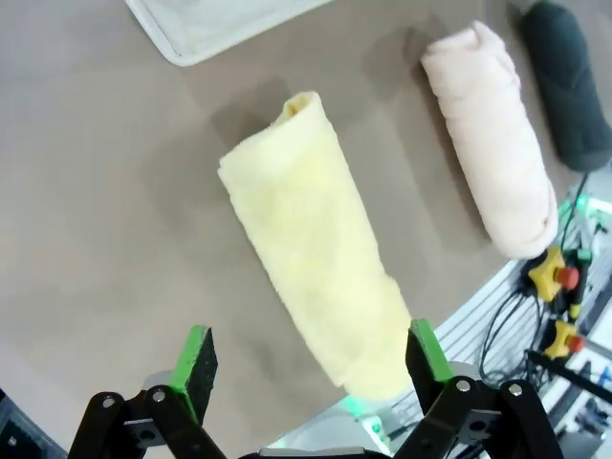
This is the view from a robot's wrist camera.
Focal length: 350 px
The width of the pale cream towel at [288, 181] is 0.074 meters.
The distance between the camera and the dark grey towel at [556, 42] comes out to 0.265 meters.
